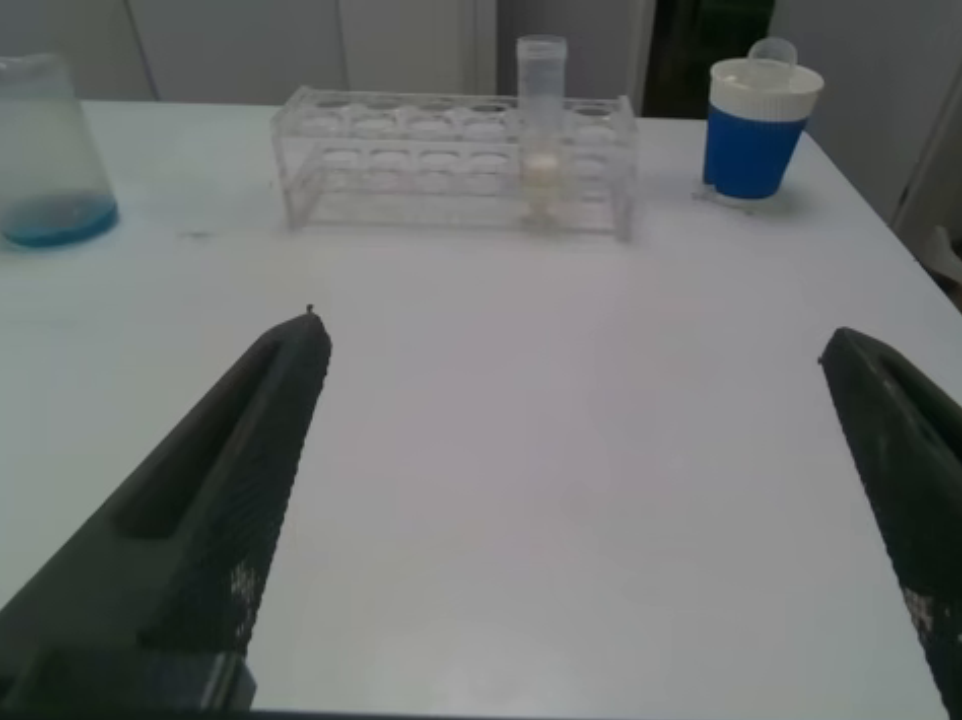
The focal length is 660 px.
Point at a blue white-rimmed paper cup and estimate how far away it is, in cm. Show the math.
Position in the image: (758, 118)
Endpoints: (709, 126), (800, 133)
Span in pixels = sqrt((800 - 709)^2 + (133 - 126)^2) = 91 px
True span ≈ 6.3 cm
Depth = focal length * true span / span in pixels = 660 * 6.3 / 91 = 45.7 cm
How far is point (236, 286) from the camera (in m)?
0.403
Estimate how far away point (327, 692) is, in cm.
22.1
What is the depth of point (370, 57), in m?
1.218
